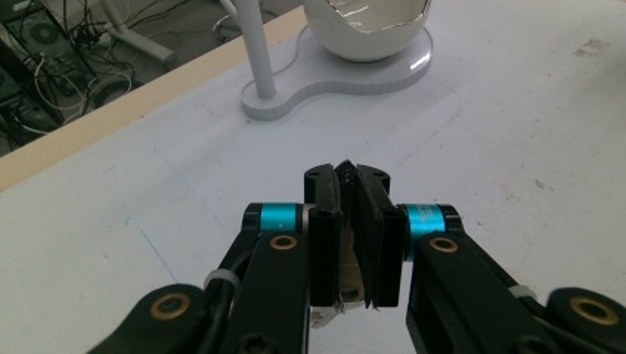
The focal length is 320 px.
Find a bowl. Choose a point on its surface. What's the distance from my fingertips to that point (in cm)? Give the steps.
Where the fingertips would meet: pixel (340, 198), depth ≈ 11.4 cm
Bowl: pixel (341, 25), depth ≈ 31.1 cm
Ahead = object depth - fingertip depth = 31.1 - 11.4 = 19.7 cm
Right of the fingertips ≈ 1.8 cm
Down from the fingertips ≈ -15.5 cm
Distance = √(ahead² + right² + down²) = √(19.7² + 1.8² + (-15.5)²) = 25.1 cm
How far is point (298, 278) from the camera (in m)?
0.061
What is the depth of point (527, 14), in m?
0.438
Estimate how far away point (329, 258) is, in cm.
8.2
